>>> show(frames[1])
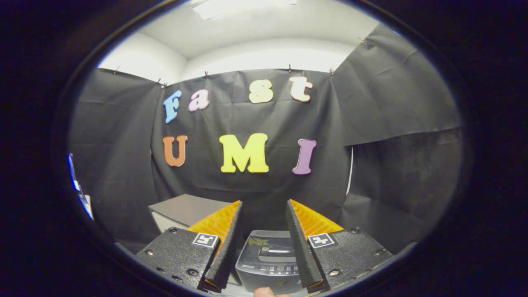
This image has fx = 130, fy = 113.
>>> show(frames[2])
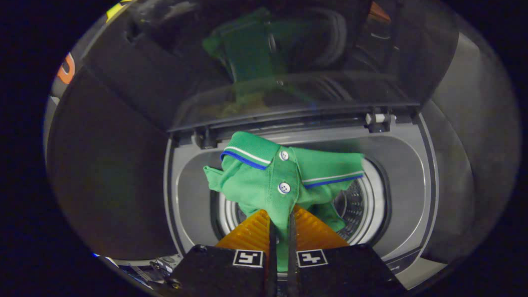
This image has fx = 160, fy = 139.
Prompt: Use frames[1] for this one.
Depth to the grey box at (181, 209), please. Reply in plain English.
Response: The depth is 42.8 cm.

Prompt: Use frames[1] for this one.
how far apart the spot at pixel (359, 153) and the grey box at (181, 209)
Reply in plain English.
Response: Close to 101.3 cm.

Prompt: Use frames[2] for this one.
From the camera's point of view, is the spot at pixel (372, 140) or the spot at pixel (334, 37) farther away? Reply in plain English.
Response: That's the spot at pixel (372, 140).

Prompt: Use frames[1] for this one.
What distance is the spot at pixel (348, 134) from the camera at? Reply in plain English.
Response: Approximately 69.0 cm.

